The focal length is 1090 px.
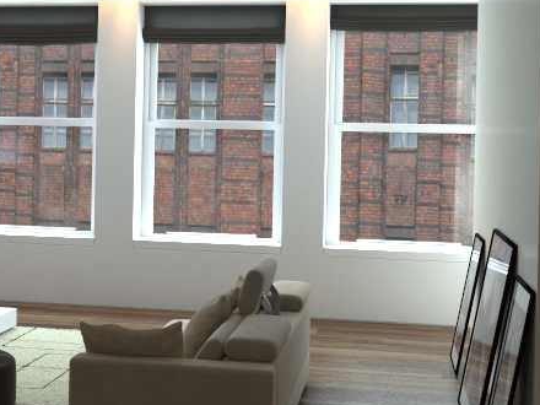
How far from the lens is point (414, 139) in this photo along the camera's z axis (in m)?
10.6

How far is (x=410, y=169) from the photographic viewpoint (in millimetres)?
10600

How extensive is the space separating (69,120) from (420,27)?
358 cm

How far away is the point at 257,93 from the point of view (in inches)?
424

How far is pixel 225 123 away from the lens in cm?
1076

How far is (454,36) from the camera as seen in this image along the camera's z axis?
10528mm

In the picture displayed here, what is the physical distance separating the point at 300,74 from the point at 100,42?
1985 millimetres

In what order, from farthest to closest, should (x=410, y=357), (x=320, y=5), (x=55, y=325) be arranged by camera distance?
(x=320, y=5), (x=55, y=325), (x=410, y=357)

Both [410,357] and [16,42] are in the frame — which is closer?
[410,357]

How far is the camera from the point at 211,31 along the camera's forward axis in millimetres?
10626

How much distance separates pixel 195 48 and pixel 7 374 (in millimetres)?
5326

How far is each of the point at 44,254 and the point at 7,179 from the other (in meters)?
0.95

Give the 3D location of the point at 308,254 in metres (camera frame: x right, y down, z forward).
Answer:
(0.36, 0.49, 10.41)

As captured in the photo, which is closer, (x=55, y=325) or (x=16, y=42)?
(x=55, y=325)

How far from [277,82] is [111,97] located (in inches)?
64.8

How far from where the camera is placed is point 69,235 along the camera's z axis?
10.9m

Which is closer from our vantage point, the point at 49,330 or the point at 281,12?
the point at 49,330

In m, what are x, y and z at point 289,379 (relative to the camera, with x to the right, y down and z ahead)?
(0.10, 0.97, 6.10)

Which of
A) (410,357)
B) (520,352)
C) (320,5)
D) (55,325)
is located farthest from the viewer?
(320,5)

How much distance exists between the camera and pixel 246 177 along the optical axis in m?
10.8

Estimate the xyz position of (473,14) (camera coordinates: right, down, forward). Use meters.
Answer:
(1.90, -1.78, 10.41)

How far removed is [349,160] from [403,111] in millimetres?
695

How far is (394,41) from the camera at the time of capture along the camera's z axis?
1059 cm
